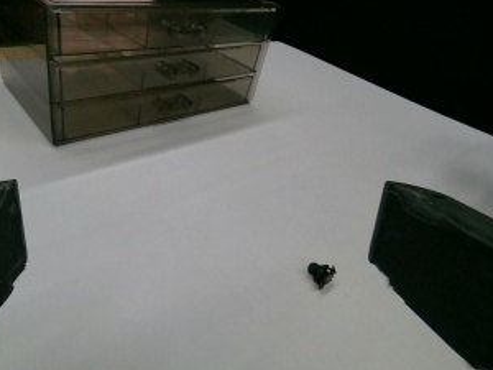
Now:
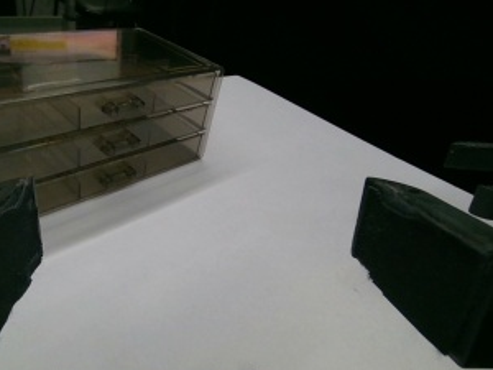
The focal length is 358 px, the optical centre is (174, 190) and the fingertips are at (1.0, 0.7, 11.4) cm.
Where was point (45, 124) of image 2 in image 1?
[117, 38]
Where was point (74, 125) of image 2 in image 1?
[142, 43]
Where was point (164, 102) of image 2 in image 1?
[223, 34]
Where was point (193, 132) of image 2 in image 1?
[245, 73]
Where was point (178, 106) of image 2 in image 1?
[235, 41]
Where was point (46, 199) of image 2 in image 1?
[105, 122]
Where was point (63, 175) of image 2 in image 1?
[127, 95]
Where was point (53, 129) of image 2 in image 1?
[123, 44]
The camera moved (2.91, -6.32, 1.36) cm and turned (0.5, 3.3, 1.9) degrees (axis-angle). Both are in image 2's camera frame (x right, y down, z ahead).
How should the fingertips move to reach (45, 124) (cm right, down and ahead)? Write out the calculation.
In image 1: (117, 38)
Lens distortion: small
Without the rotation = (117, 38) rotated by (-0.5, -3.3, -1.9) degrees = (91, 42)
Parallax in y = 42 - 124 = -82 px
Pixels from centre = 42 - 190 = -148 px
Depth = (focal length * move down - pixels from centre * move ahead) / parallax = (358 * (-6.32) - (-148) * 1.36) / (-82) = (-2262.56 - (-201.28)) / (-82) = -2061.28 / (-82) = 25.1 cm
Right of the camera = (x - centre x) * depth / focal length = (45 - 174) * 25.1 / 358 = -9.0 cm
Down from the camera = (y - centre y) * depth / focal length = (124 - 190) * 25.1 / 358 = -4.6 cm
From the fingertips = (right, down, depth) - fingertips = (-9.0, -4.6, 25.1) - (1.0, 0.7, 11.4) = (-10.0, -5.3, 13.7) cm
Between the fingers? no
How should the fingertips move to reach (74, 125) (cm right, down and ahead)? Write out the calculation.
In image 1: (142, 43)
Lens distortion: small
Without the rotation = (142, 43) rotated by (-0.5, -3.3, -1.9) degrees = (116, 47)
Parallax in y = 47 - 125 = -78 px
Pixels from centre = 47 - 190 = -143 px
Depth = (focal length * move down - pixels from centre * move ahead) / parallax = (358 * (-6.32) - (-143) * 1.36) / (-78) = (-2262.56 - (-194.48)) / (-78) = -2068.08 / (-78) = 26.5 cm
Right of the camera = (x - centre x) * depth / focal length = (74 - 174) * 26.5 / 358 = -7.4 cm
Down from the camera = (y - centre y) * depth / focal length = (125 - 190) * 26.5 / 358 = -4.8 cm
From the fingertips = (right, down, depth) - fingertips = (-7.4, -4.8, 26.5) - (1.0, 0.7, 11.4) = (-8.4, -5.5, 15.1) cm
Between the fingers? no
